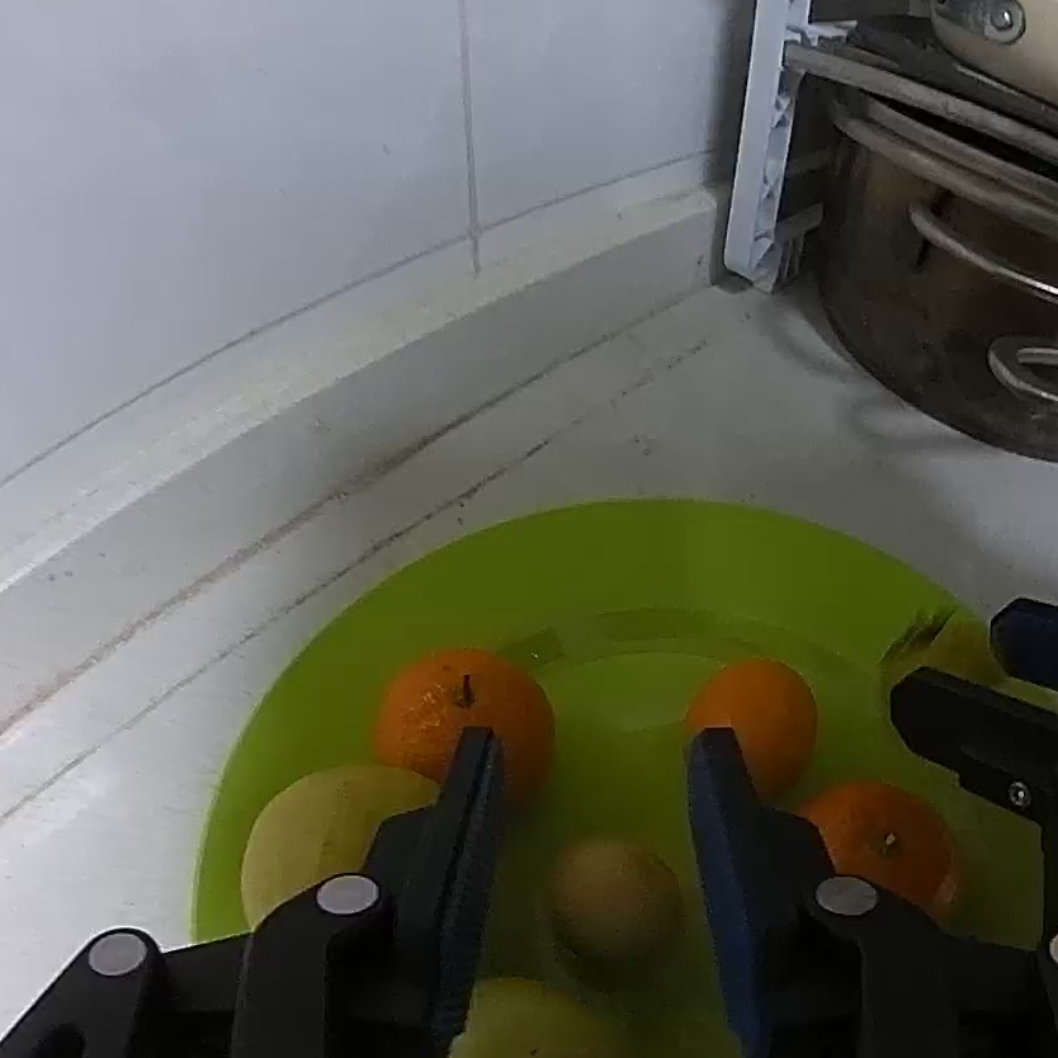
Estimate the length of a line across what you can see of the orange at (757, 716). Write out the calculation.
True size ≈ 3.0 cm
Opposite edges: (712, 677), (808, 760)
Size in the image = √((808 - 712)² + (760 - 677)²) = 127 px
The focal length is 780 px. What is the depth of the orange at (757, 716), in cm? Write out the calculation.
Distance = focal length · true size / size in the image = 780 · 3.0 / 127 = 18.4 cm
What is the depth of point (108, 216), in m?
0.157
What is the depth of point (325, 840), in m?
0.124
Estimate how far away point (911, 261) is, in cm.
25.3
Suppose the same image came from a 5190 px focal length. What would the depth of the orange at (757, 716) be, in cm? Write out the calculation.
Distance = focal length · true size / size in the image = 5190 · 3.0 / 127 = 122.6 cm
